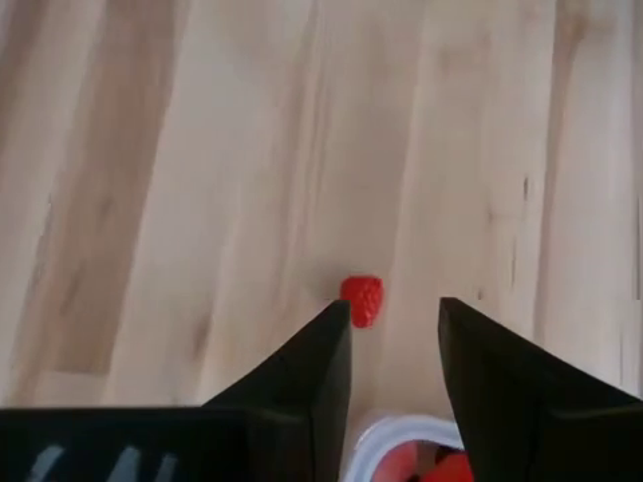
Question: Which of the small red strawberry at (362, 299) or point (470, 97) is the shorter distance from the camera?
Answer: The small red strawberry at (362, 299)

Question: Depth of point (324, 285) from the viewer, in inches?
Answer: Approx. 9.3 inches

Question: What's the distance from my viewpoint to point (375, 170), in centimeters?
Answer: Approx. 24.9 centimeters

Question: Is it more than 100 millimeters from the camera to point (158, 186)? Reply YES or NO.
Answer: YES

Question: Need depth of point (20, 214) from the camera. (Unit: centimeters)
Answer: Approx. 22.9 centimeters

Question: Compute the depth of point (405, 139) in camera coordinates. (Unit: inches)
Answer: Approx. 10.0 inches

